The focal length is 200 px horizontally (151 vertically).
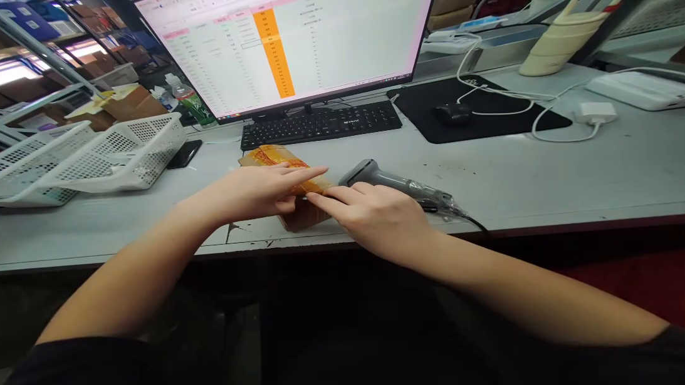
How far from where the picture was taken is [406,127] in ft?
1.81

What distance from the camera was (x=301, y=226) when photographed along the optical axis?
0.34 meters

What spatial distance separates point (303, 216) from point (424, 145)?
35.3 centimetres

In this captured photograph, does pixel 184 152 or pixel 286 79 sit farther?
pixel 184 152

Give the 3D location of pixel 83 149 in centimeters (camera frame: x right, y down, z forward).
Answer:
(-85.7, -18.8, 44.6)

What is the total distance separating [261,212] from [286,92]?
18.36 inches

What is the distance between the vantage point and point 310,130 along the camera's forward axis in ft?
1.78

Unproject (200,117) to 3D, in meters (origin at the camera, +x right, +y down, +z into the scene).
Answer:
(-0.529, -0.381, 0.623)

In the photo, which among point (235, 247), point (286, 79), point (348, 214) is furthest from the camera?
point (286, 79)

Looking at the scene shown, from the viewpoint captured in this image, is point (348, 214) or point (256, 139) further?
point (256, 139)

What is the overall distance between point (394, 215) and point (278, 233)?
0.758ft

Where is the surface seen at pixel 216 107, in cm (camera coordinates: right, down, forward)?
(-33.5, -30.7, 45.4)

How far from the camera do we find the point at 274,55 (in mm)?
393

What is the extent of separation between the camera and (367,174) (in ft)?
1.18

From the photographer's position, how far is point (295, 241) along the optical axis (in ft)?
1.14

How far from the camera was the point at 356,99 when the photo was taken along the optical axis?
0.68 meters

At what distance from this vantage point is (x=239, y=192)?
18.3 centimetres

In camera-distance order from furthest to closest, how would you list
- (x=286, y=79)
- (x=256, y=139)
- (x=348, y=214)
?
1. (x=256, y=139)
2. (x=286, y=79)
3. (x=348, y=214)

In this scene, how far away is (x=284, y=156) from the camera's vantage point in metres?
0.32

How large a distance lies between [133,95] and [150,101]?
6.2 cm

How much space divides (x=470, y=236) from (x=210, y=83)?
0.67 metres

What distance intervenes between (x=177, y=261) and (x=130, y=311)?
0.224 ft
